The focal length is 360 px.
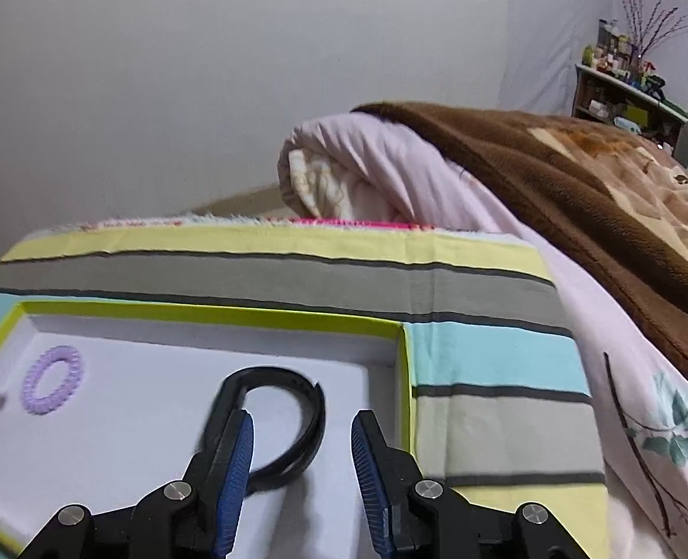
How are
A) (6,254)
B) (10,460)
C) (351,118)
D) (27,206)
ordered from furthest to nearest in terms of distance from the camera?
(27,206) > (351,118) > (6,254) > (10,460)

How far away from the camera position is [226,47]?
92.2cm

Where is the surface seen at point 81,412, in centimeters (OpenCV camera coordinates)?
(-15.6, 7.5, 16.2)

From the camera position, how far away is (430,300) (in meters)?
0.234

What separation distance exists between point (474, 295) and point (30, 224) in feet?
4.556

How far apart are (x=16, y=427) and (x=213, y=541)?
20.8cm

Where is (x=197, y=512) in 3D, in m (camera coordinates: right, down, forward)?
(-0.032, 0.052, 0.064)

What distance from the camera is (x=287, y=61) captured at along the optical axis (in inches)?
40.63

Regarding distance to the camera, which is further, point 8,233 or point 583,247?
point 8,233

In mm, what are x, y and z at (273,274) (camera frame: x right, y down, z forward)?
(-51, -4, 256)

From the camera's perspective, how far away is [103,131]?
2.935 ft

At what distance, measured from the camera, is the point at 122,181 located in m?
1.024

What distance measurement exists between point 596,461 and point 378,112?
549 mm

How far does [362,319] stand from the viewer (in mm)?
181

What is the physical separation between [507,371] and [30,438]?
29.6 cm

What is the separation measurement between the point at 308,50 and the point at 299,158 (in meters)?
0.744

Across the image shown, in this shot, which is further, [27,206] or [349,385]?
[27,206]

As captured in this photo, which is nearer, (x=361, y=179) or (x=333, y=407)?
(x=333, y=407)

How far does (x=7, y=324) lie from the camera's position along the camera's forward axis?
0.179 m

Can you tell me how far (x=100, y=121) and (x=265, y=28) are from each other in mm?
595

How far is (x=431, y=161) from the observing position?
0.428 m

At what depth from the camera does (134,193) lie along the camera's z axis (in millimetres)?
1070

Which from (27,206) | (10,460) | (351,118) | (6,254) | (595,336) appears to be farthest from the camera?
(27,206)
